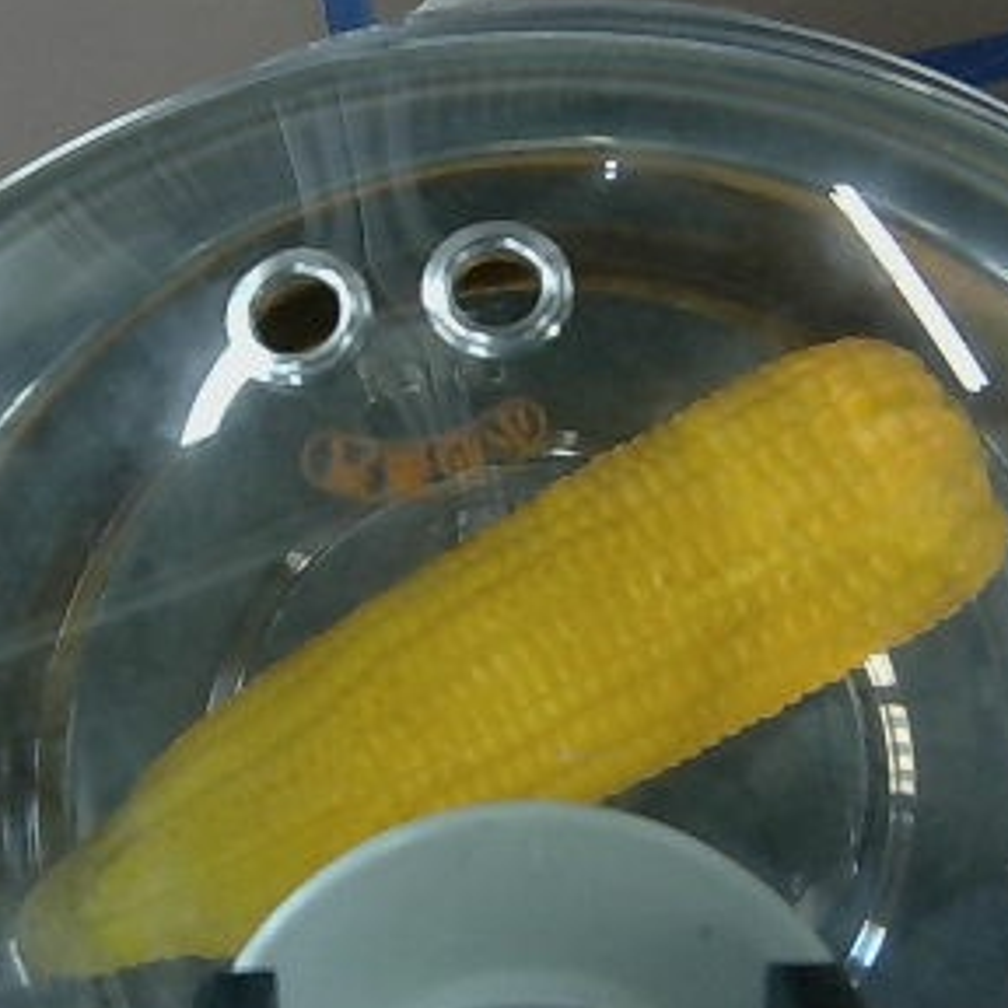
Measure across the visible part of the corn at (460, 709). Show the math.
True span ≈ 17.3 cm
Opposite edges: (21, 951), (971, 428)
Span in pixels = sqrt((971 - 21)^2 + (951 - 428)^2) = 1084 px
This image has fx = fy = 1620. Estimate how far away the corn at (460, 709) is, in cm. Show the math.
Depth = focal length * true span / span in pixels = 1620 * 17.3 / 1084 = 25.9 cm
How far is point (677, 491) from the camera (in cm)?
25.8
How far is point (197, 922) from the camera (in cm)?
26.7
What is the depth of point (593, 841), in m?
0.157
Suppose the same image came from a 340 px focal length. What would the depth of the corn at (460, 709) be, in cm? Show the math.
Depth = focal length * true span / span in pixels = 340 * 17.3 / 1084 = 5.4 cm
